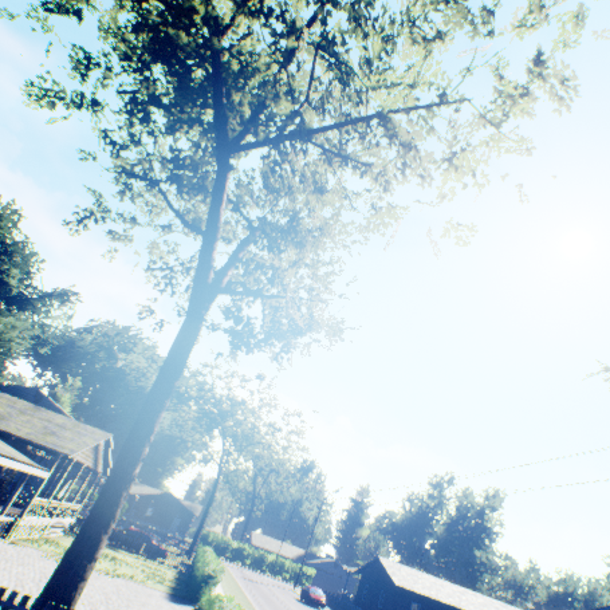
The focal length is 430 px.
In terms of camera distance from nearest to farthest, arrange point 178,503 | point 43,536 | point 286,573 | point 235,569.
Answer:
point 43,536
point 235,569
point 286,573
point 178,503

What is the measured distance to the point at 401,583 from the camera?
128ft

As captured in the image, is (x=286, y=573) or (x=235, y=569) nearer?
(x=235, y=569)

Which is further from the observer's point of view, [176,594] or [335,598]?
[335,598]

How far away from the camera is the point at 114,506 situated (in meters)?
9.72

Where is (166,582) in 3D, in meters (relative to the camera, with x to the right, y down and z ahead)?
(-8.11, 16.54, 24.57)

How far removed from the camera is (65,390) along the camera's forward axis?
76.8 m

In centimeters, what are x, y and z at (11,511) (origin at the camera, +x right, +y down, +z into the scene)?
(-1551, 1112, 2318)

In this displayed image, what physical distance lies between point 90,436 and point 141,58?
2128 centimetres

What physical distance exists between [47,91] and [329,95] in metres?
10.5

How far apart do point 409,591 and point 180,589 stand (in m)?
26.8

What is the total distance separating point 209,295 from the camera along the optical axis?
1293cm

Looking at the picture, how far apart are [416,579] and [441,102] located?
46.9 meters

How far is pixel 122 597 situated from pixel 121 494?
437 inches

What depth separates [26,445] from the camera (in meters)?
30.7

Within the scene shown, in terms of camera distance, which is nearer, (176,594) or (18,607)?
(18,607)

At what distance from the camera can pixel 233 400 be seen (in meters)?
51.1

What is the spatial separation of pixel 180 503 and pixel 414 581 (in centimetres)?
4696

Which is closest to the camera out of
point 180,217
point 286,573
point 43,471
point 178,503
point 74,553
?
point 74,553

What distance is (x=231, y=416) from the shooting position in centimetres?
5210

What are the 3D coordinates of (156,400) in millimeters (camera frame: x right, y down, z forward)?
(-3678, 2452, 10916)

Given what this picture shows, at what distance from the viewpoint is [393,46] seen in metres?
13.2

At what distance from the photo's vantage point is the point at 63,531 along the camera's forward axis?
2929 cm
